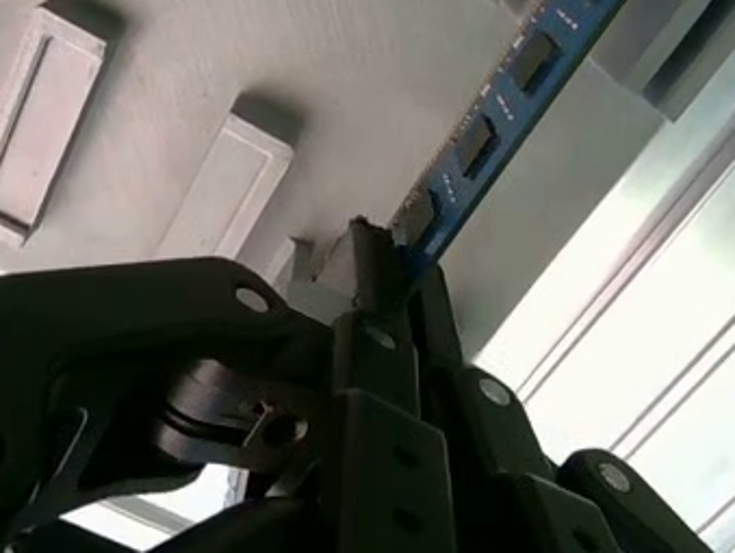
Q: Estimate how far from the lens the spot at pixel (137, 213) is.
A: 0.219 m
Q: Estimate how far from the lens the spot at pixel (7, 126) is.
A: 0.197 m
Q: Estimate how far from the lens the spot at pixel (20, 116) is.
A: 0.198 m
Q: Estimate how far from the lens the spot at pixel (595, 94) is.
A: 0.208 m
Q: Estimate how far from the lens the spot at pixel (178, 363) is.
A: 0.106 m
